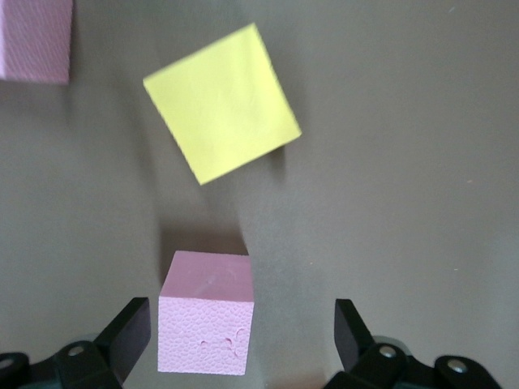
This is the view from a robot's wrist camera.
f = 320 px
Q1. Is the yellow foam cube at pixel (220, 101) located up or down from the pink foam cube at pixel (207, 316), as seen in the picture?
A1. Up

Q2. Would the yellow foam cube at pixel (220, 101) have to move left to line up with the gripper? Yes or no?
A2. No

Q3. Quick check: is the hand left or right of the pink foam cube at pixel (207, 316) in the frame?
A3. Right

